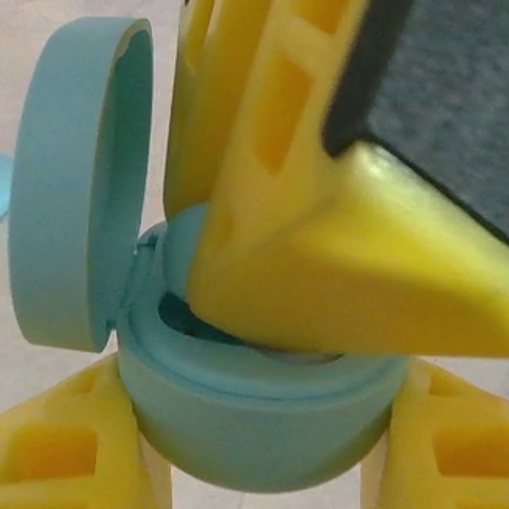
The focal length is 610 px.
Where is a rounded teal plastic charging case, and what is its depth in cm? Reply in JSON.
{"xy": [250, 418], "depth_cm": 6.3}
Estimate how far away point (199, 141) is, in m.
0.08
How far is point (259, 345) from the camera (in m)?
0.07
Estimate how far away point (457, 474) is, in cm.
6.7
